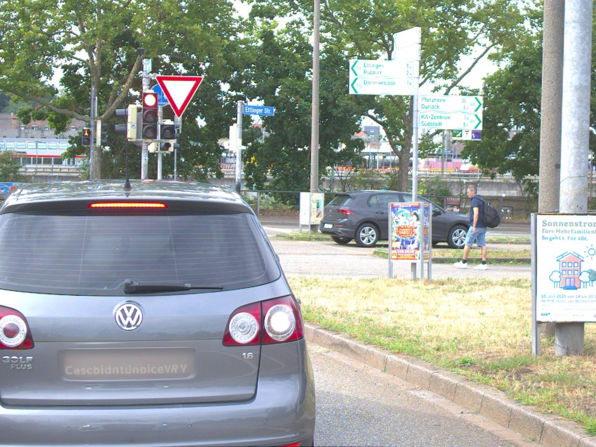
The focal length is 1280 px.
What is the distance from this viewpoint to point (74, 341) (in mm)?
5320

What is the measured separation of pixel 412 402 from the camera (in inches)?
361

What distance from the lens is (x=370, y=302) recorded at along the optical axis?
1548 centimetres

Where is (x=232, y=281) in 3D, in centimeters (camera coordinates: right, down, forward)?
(-34, 30, 668)

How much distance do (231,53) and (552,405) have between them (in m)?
36.3

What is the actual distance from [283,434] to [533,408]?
313 centimetres

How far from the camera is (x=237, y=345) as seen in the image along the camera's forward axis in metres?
5.43

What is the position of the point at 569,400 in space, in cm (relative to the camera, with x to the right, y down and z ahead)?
(176, 114, 828)

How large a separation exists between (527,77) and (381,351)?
3968 cm

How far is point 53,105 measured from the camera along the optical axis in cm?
4676

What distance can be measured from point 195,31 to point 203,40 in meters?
0.41

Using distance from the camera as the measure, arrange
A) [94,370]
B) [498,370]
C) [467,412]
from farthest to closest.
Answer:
[498,370], [467,412], [94,370]

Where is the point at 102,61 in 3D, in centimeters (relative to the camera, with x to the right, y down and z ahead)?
(-686, -566, 4474)

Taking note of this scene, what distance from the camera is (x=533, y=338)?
1178 centimetres

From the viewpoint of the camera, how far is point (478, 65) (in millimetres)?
48210

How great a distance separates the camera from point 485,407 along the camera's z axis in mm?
8634

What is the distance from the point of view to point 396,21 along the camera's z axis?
44.5 m

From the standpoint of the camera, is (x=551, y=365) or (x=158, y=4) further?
(x=158, y=4)

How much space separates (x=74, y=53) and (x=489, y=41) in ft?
57.1

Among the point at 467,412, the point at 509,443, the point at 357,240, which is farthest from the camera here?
the point at 357,240

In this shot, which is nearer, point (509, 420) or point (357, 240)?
point (509, 420)

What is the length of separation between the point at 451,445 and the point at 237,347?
2.65 meters

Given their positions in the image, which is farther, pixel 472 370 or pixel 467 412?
pixel 472 370
